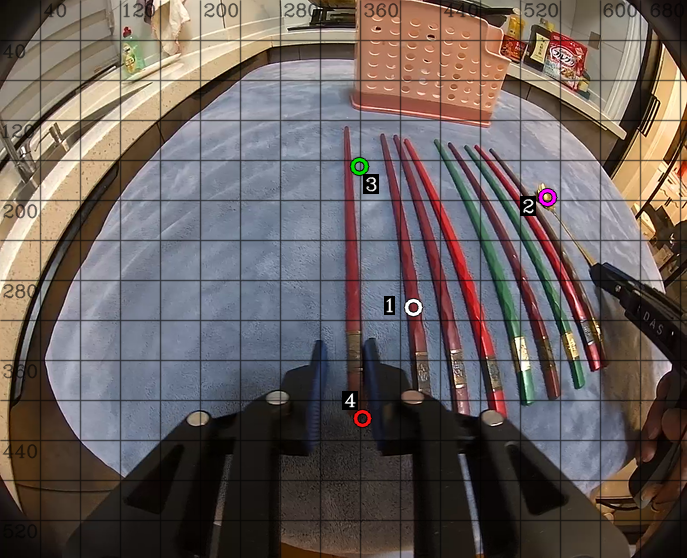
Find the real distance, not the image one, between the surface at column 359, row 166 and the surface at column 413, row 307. ~4.8in
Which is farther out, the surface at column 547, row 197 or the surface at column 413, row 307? the surface at column 547, row 197
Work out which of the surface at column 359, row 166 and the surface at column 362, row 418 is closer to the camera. the surface at column 362, row 418
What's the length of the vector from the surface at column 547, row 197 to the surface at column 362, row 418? ~10.0in
